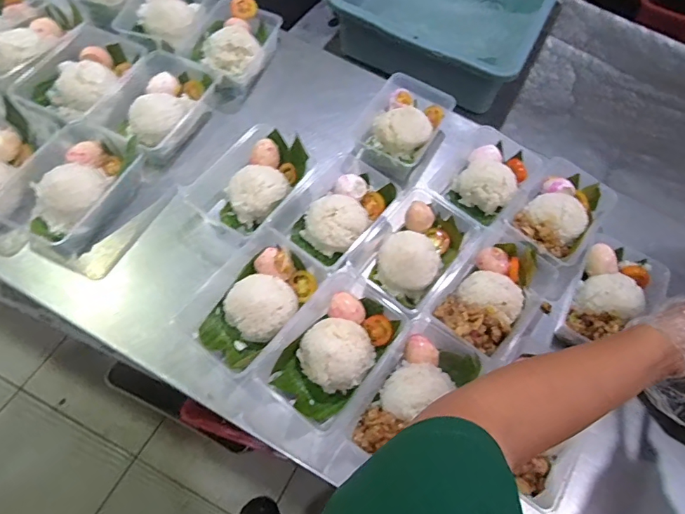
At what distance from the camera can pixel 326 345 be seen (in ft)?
1.757

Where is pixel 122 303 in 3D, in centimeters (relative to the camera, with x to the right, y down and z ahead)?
(-27.8, 6.0, 61.1)

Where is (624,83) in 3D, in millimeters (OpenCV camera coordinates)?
(659, -406, 1013)

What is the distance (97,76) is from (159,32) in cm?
15.2

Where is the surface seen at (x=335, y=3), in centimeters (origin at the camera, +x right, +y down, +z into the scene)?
(-1.0, -46.2, 83.9)

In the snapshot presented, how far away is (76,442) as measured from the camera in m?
1.406

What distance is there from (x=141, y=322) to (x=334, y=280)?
0.248 m

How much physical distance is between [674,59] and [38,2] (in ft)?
4.361

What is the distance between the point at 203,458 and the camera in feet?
4.546

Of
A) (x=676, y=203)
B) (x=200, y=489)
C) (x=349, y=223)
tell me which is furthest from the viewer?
(x=200, y=489)

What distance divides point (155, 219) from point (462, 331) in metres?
0.455

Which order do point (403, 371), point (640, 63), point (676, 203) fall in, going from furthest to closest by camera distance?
point (640, 63) → point (676, 203) → point (403, 371)

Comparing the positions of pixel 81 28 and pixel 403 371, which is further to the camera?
pixel 81 28

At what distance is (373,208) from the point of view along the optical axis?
671 mm

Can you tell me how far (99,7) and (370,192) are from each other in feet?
1.874

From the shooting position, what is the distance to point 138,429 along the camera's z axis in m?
1.427

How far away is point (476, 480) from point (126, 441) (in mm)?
1431

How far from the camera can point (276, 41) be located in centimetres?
83.9

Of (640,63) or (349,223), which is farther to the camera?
(640,63)

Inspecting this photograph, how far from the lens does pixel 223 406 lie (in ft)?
1.849

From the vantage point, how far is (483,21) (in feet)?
3.111

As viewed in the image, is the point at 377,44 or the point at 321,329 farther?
the point at 377,44

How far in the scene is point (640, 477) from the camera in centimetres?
53.3
